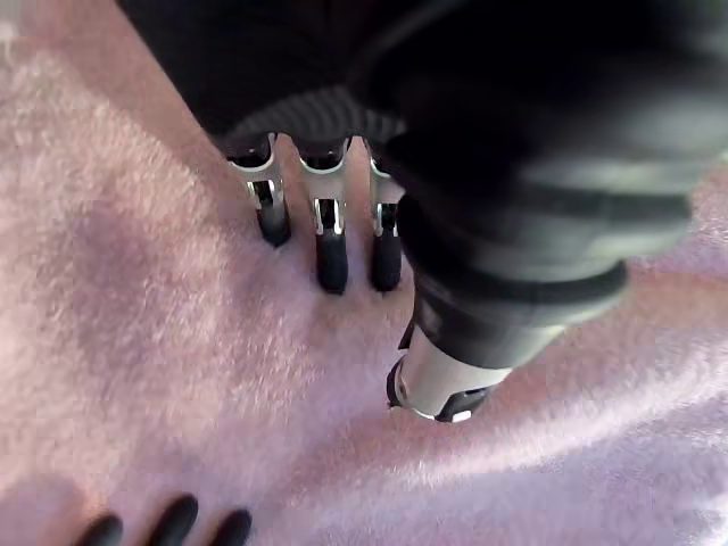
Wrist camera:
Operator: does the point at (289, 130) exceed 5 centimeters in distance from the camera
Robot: Yes
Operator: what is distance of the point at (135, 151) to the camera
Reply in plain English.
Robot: The camera is separated from the point at (135, 151) by 16.8 centimeters.
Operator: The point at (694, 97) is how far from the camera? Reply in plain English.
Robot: The distance between the lens and the point at (694, 97) is 4.4 centimeters.
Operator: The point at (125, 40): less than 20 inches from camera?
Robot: Yes
